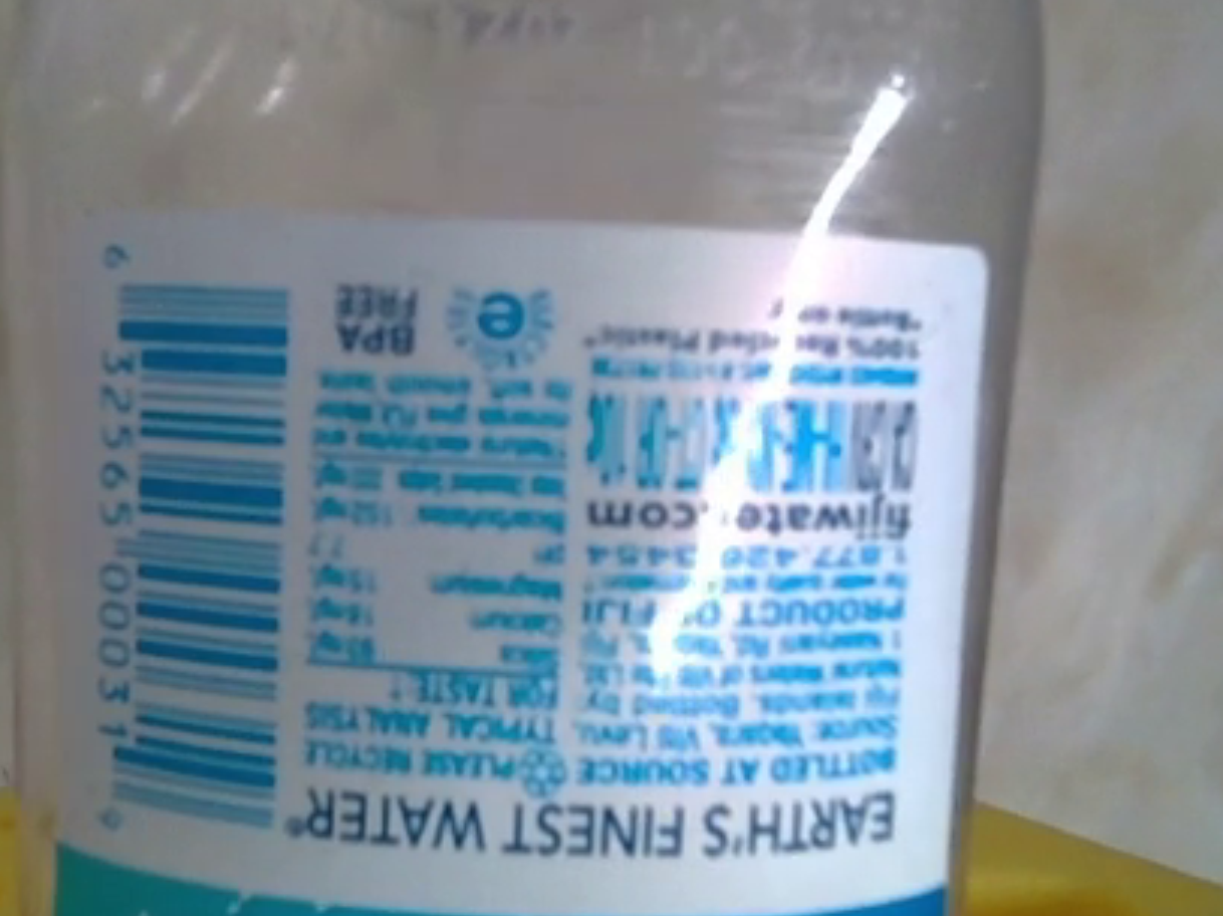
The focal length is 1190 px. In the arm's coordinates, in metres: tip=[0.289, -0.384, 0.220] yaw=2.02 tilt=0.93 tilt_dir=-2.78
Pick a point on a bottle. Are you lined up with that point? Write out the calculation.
Bottle: at (522, 167)
Spot straight below the gripper: (468, 819)
Offset right in the picture ≈ -0.004 m
Offset up in the picture ≈ 0.021 m
Picture right, in the arm's axes = (cos(yaw), sin(yaw)) = (cos(2.02), sin(2.02)) = (-0.434, 0.901)
Picture up, in the arm's axes = (-sin(yaw), cos(yaw)) = (-0.901, -0.434)
Move = offset right × picture right + offset up × picture up = -0.004 × (-0.434, 0.901) + 0.021 × (-0.901, -0.434) = (-0.017, -0.013) m
Goal = tip + move = (0.289, -0.384) + (-0.017, -0.013) = (0.272, -0.397) m
Length of the move = √((-0.017)² + (-0.013)²) = 0.021 m
Lined up (within 0.02 m)? 0.021 ≥ 0.02, so no
